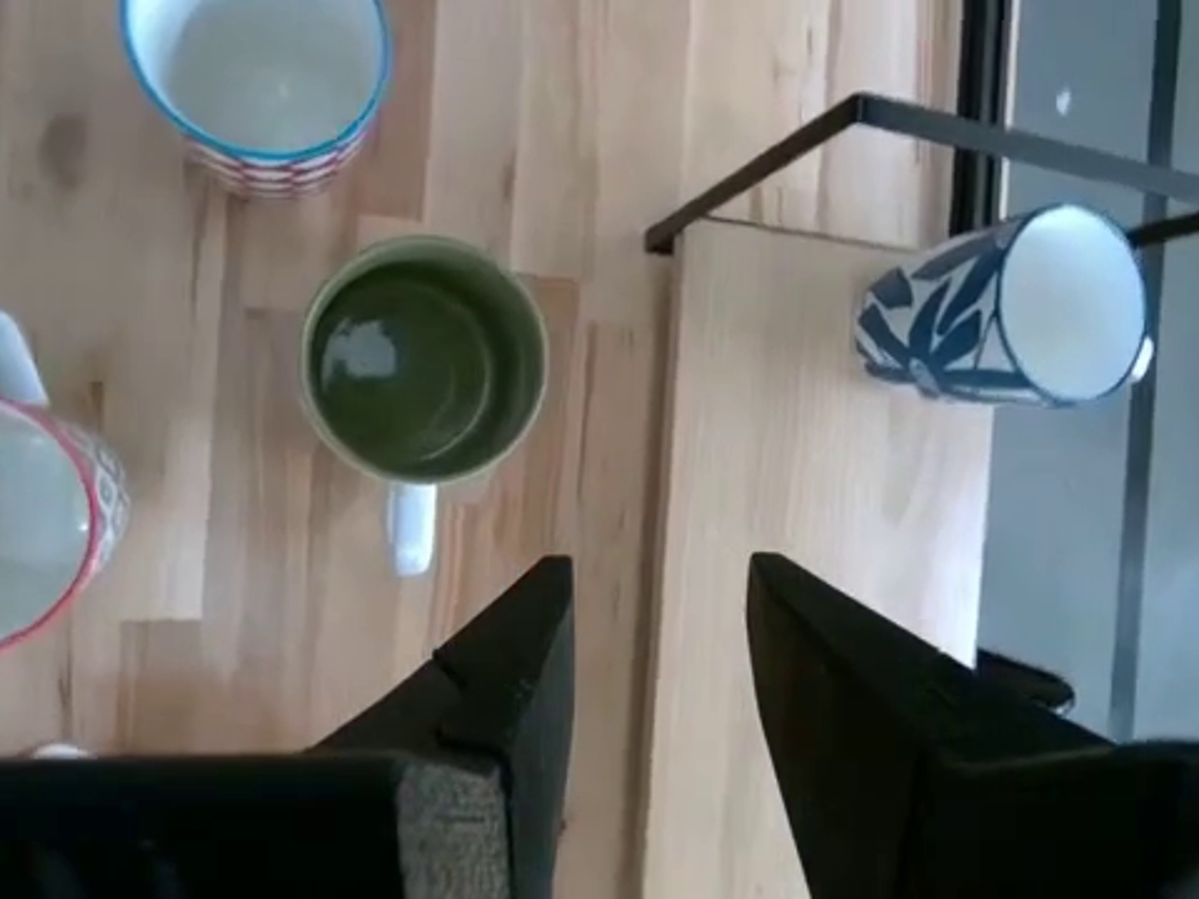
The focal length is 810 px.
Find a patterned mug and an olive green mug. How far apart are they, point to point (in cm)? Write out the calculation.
Patterned mug: pixel (1007, 320), depth ~ 31.7 cm
Olive green mug: pixel (423, 350), depth ~ 38.9 cm
Gap across the image ~ 24.4 cm
Depth gap = 38.9 - 31.7 = 7.2 cm
Straight-line distance = sqrt(gap across the image**2 + depth gap**2) = sqrt(24.4**2 + 7.2**2) = 25.4 cm
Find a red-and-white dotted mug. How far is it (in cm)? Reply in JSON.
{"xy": [263, 71], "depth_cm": 36.6}
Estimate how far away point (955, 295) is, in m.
0.337
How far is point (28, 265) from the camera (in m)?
0.338
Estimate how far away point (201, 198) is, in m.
0.360
